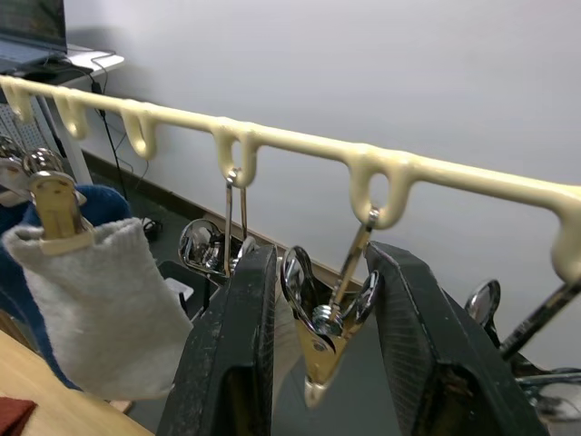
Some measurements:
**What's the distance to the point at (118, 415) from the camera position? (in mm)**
278 millimeters

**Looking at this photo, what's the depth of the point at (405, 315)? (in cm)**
7.3 centimeters

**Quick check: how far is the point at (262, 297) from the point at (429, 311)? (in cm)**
3.3 centimeters

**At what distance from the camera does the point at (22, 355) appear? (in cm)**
31.7 centimeters

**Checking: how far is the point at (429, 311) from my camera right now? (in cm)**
6.8 centimeters

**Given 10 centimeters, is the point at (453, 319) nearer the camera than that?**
yes

